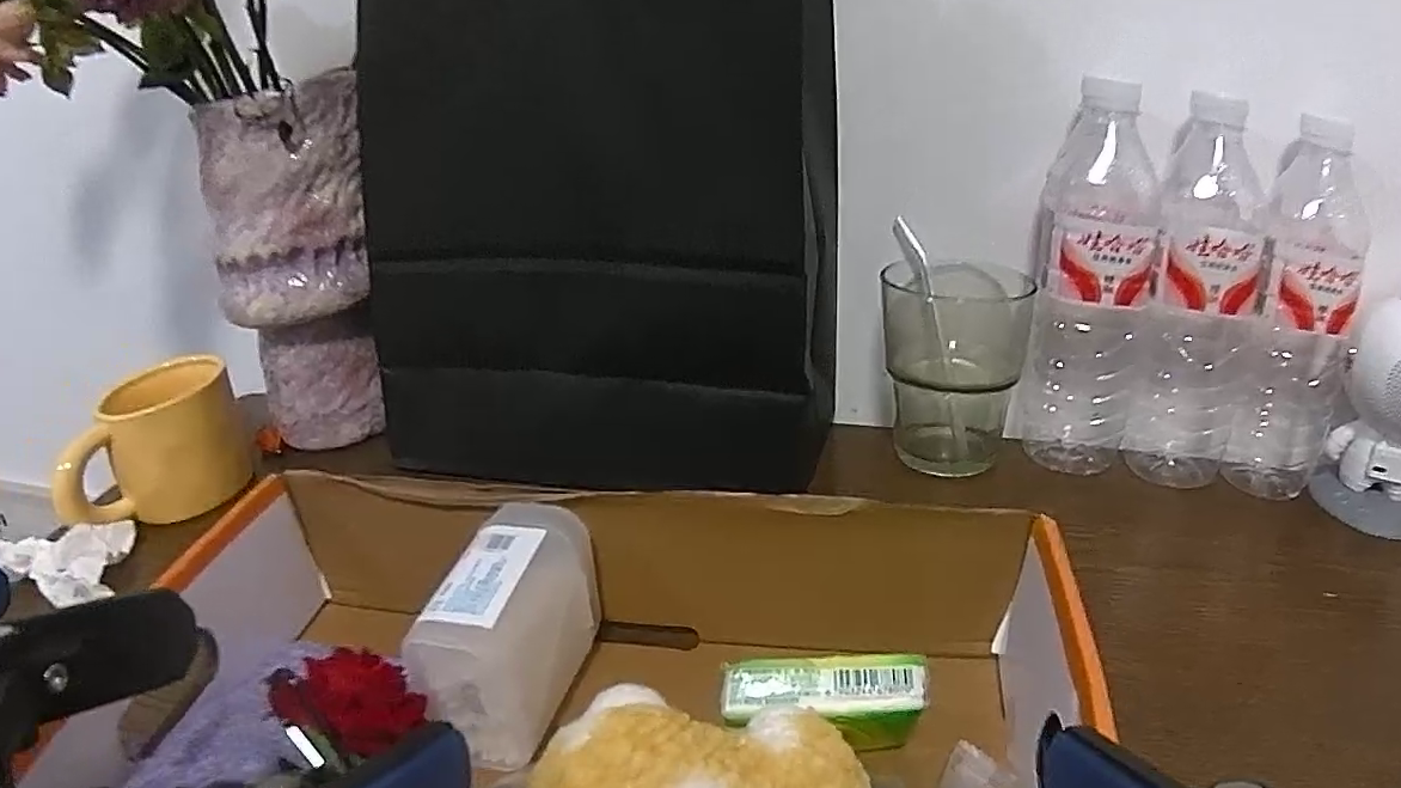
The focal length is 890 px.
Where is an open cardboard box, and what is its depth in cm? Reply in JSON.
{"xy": [832, 575], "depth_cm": 34.2}
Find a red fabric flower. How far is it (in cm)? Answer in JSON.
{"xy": [348, 695], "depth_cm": 25.7}
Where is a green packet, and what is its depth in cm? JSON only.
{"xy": [826, 695], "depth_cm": 27.0}
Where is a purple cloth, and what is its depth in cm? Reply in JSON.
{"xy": [205, 737], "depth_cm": 26.4}
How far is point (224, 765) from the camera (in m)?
0.241
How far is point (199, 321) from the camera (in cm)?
64.1
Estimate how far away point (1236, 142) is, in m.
0.392
